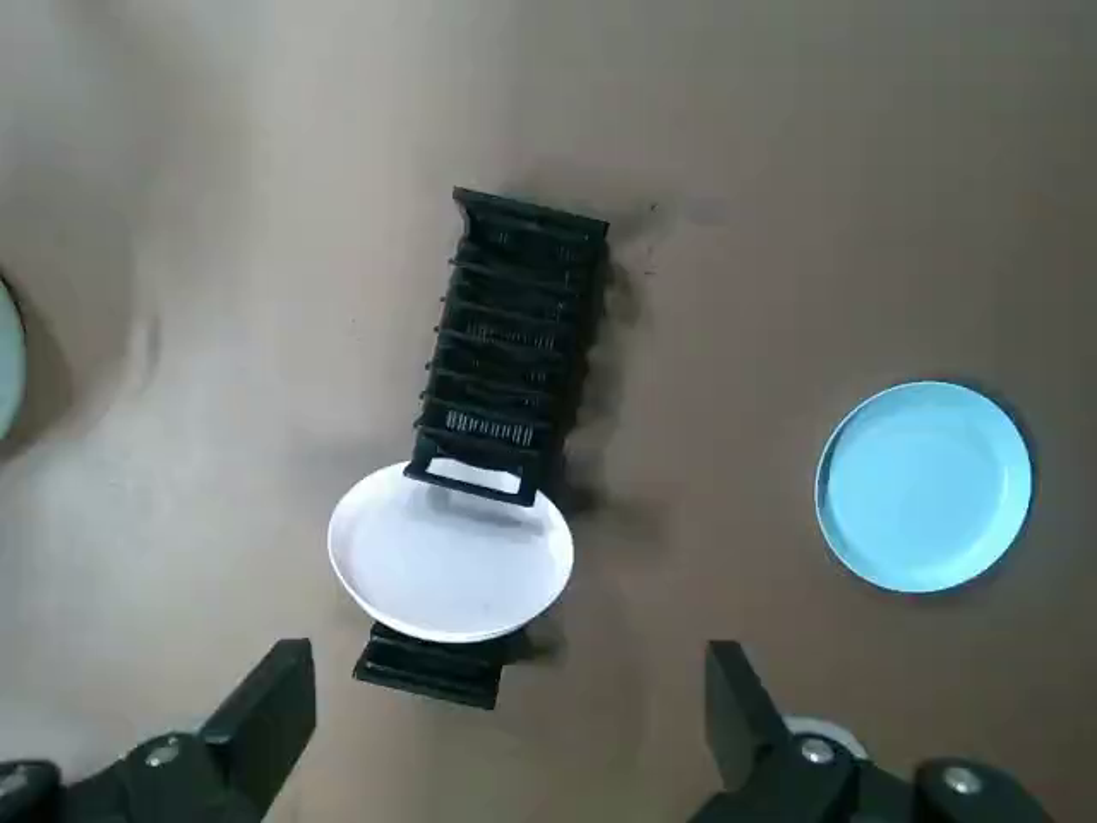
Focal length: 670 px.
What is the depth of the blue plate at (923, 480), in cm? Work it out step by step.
True size: about 18.1 cm
Opposite edges: (816, 487), (1031, 487)
Size in pixels = 1031 - 816 = 215 px
Depth = focal length * true size / size in pixels = 670 * 18.1 / 215 = 56.4 cm
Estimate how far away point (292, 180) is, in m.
0.57
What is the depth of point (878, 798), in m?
0.09
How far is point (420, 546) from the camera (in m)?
0.52
